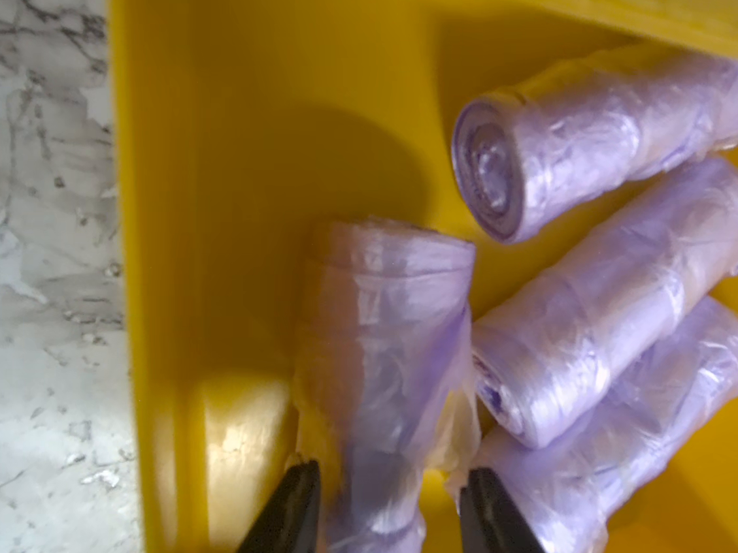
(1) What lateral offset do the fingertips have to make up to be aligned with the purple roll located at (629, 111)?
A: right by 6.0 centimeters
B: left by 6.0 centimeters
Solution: A
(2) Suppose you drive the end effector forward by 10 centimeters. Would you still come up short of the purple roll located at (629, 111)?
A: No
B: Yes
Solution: A
